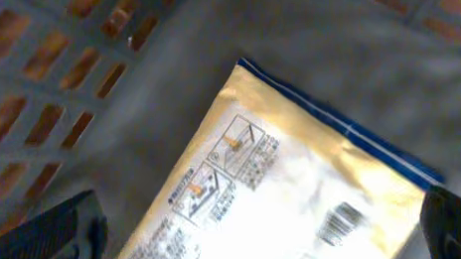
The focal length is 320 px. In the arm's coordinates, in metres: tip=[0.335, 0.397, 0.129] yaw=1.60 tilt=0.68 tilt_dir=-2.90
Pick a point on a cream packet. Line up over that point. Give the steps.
Cream packet: pixel (283, 181)
Going straight down, the gripper lands at: (289, 183)
Gap right in the picture ≈ -0.004 m
Gap up in the picture ≈ 0.002 m
Picture right, in the arm's axes = (cos(yaw), sin(yaw)) = (cos(1.60), sin(1.60)) = (-0.029, 1.000)
Picture up, in the arm's axes = (-sin(yaw), cos(yaw)) = (-1.000, -0.029)
Move = gap right × picture right + gap up × picture up = -0.004 × (-0.029, 1.000) + 0.002 × (-1.000, -0.029) = (-0.002, -0.004) m
Goal = tip + move = (0.335, 0.397) + (-0.002, -0.004) = (0.333, 0.393) m
Distance to move = √((-0.002)² + (-0.004)²) = 0.004 m
Already lined up (within 0.02 m)? 0.004 < 0.02, so yes
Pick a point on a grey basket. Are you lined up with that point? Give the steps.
Grey basket: pixel (64, 12)
Going straight down, the gripper lands at: (289, 183)
Gap right in the picture ≈ -0.100 m
Gap up in the picture ≈ 0.081 m
Picture right, in the arm's axes = (cos(yaw), sin(yaw)) = (cos(1.60), sin(1.60)) = (-0.029, 1.000)
Picture up, in the arm's axes = (-sin(yaw), cos(yaw)) = (-1.000, -0.029)
Move = gap right × picture right + gap up × picture up = -0.100 × (-0.029, 1.000) + 0.081 × (-1.000, -0.029) = (-0.078, -0.102) m
Goal = tip + move = (0.335, 0.397) + (-0.078, -0.102) = (0.257, 0.295) m
Distance to move = √((-0.078)² + (-0.102)²) = 0.128 m
Lined up (within 0.02 m)? 0.128 ≥ 0.02, so no
